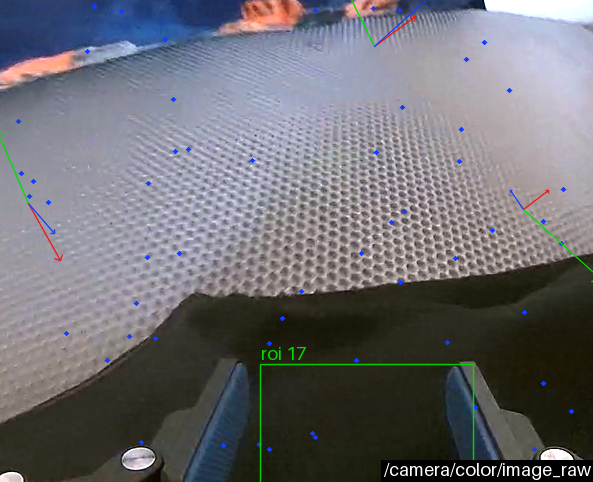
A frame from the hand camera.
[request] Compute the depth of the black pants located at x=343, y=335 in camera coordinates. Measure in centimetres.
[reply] That's 17.2 centimeters.
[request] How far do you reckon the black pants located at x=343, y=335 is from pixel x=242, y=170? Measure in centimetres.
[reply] ~11.9 centimeters
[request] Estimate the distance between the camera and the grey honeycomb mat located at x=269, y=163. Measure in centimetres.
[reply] I'd say 25.5 centimeters.
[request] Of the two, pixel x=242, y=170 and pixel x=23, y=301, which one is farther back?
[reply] Pixel x=242, y=170 is further.
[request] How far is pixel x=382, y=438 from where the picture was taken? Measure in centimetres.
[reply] Depth: 14.2 centimeters.
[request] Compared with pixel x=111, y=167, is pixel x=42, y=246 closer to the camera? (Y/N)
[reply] Y.
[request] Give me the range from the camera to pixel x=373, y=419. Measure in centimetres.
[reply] The camera is 14.7 centimeters from pixel x=373, y=419.
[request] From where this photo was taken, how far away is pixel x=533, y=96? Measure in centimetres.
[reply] Maybe 33.7 centimeters.
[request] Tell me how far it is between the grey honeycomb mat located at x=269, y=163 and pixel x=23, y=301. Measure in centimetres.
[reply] About 15.0 centimeters, straight-line.
